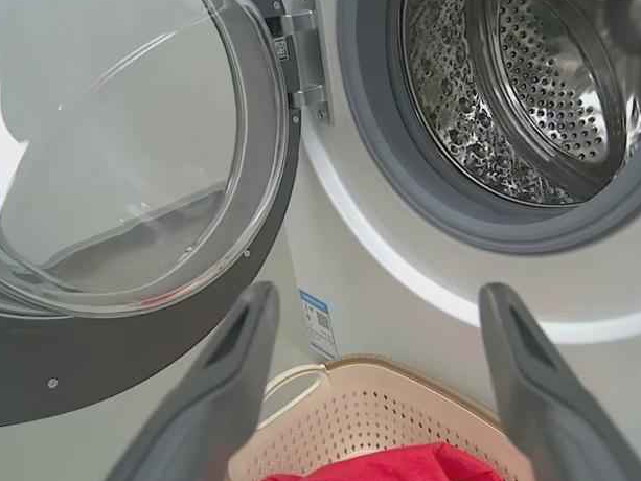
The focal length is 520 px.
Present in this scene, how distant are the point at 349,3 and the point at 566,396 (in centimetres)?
46.2

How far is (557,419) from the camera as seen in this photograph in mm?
74

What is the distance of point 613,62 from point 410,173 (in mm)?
319

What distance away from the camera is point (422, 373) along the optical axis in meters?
0.553

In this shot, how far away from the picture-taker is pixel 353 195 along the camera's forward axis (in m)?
0.559

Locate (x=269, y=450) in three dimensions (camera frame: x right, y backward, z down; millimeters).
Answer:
(-55, -520, 217)

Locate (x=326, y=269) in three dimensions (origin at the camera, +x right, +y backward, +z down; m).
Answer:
(0.006, -0.628, 0.035)

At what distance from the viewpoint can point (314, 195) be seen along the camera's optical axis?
587mm

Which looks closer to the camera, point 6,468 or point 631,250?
point 631,250

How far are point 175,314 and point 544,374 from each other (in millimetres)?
396

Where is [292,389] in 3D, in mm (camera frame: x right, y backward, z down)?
(-34, -569, 168)

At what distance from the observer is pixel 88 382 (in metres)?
0.400

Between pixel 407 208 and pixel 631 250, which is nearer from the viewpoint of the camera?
pixel 631 250

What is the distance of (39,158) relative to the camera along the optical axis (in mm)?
362

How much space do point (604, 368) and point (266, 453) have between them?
334 mm

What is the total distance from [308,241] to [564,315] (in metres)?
0.317

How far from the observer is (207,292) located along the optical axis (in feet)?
1.505

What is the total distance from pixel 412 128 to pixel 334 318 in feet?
0.880

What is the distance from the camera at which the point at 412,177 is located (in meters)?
0.489

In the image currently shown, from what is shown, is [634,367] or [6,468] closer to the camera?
[634,367]

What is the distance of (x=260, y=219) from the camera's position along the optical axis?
488mm
